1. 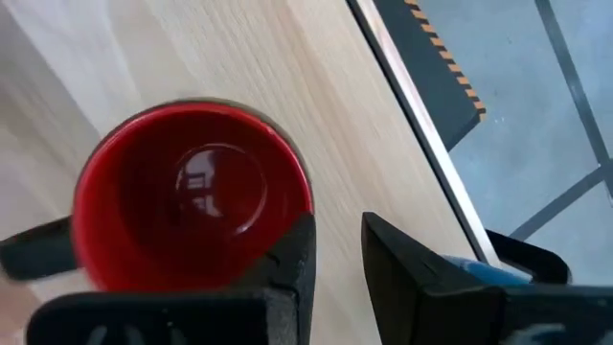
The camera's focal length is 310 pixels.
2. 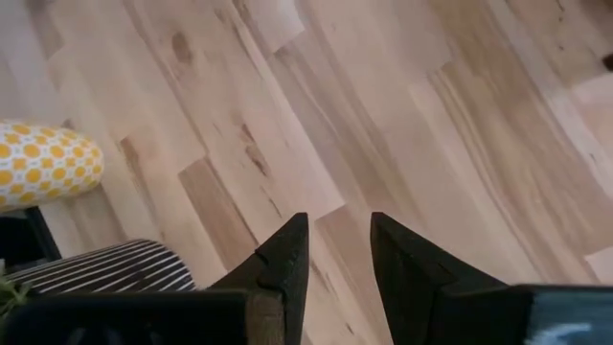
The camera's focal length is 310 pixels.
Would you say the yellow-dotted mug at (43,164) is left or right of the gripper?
The yellow-dotted mug at (43,164) is positioned to the gripper's left.
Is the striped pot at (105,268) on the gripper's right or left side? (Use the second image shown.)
To bring the tool in line with the striped pot at (105,268), nudge it left.
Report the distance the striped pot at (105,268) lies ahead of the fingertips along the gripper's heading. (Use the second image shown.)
Looking down the gripper's axis, the fingertips are behind the striped pot at (105,268) by 10.3 cm.
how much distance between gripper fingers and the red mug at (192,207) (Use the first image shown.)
From the fingertips, the distance to the red mug at (192,207) comes to 10.9 cm.
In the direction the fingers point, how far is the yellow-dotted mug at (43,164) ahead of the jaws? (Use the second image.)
Along the tool axis, the yellow-dotted mug at (43,164) sits beyond the tool tip by 14.7 cm.
